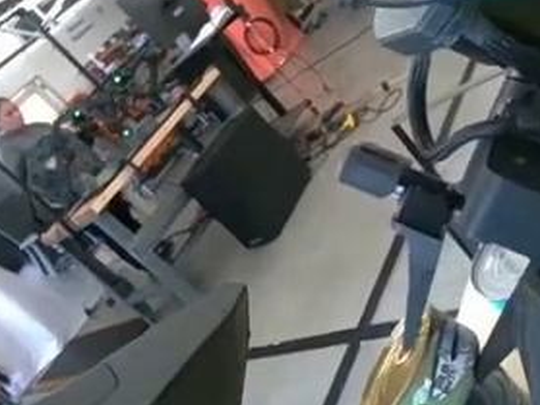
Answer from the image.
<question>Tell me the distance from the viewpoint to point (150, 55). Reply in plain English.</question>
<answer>In this image, the depth of point (150, 55) is roughly 427.9cm.</answer>
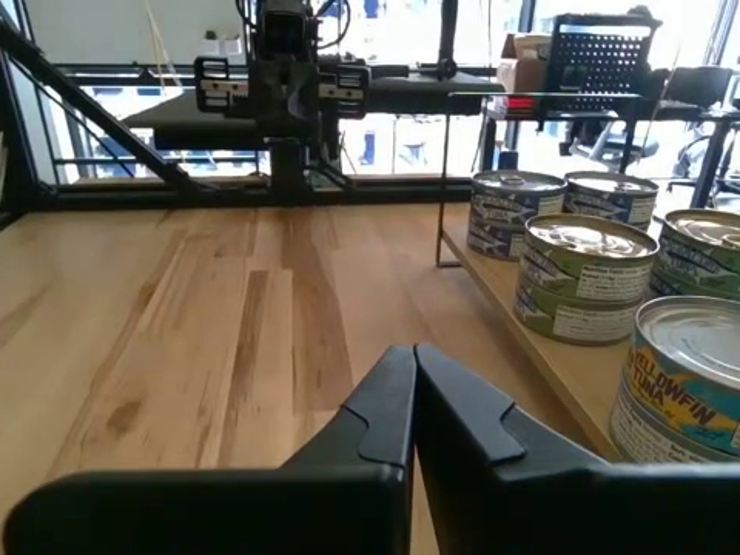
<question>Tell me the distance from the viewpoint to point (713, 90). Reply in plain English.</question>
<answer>In this image, the depth of point (713, 90) is roughly 230.3cm.</answer>
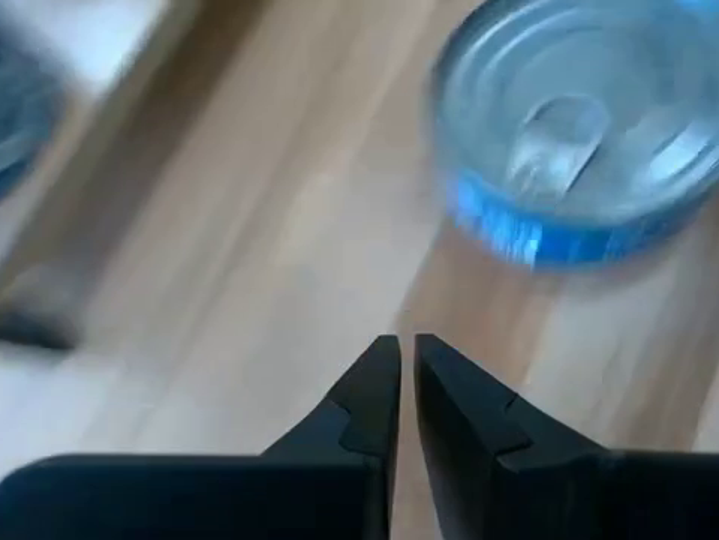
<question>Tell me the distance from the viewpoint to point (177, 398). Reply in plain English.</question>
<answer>In this image, the depth of point (177, 398) is roughly 17.1cm.</answer>
